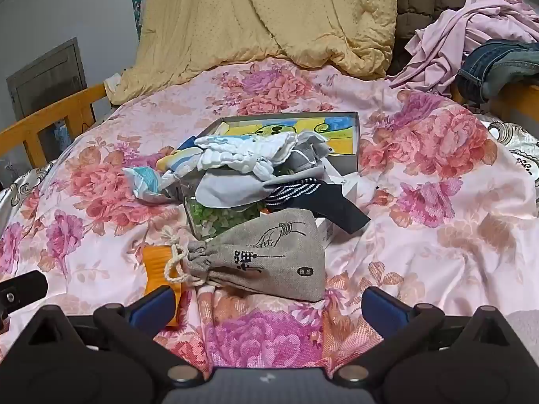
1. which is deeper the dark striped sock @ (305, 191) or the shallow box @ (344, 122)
I'd go with the shallow box.
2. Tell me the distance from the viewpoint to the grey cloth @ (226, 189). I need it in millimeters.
About 341 mm.
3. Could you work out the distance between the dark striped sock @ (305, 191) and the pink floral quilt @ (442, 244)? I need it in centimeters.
Somewhere around 16.9 cm.
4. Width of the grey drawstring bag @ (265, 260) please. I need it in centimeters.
About 8.0 cm across.
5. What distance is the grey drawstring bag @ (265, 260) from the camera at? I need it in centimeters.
About 26.3 cm.
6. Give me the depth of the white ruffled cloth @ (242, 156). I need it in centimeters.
Around 35.2 cm.
